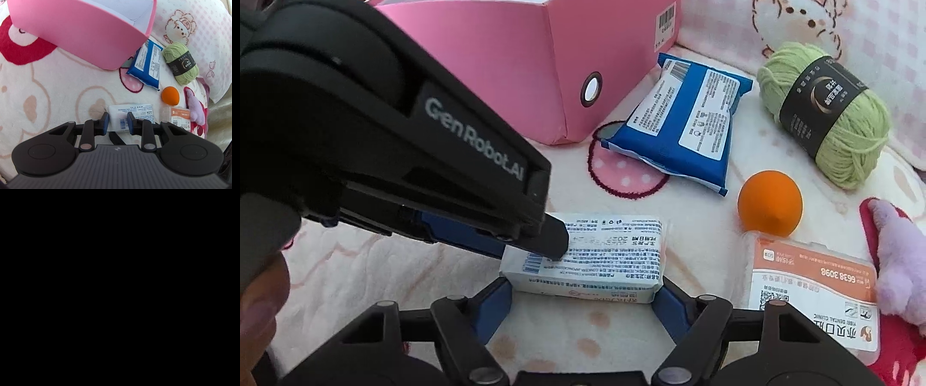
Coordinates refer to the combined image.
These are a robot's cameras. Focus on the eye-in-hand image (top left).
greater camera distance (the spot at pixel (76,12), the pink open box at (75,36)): pink open box at (75,36)
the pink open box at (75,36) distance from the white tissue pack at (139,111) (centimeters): 14.4
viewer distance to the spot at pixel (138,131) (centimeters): 9.8
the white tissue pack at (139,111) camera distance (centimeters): 15.7
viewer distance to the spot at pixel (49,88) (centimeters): 14.0
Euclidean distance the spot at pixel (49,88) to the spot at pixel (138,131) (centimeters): 13.6
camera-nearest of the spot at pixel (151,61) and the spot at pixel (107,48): spot at pixel (107,48)
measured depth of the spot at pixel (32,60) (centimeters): 13.7
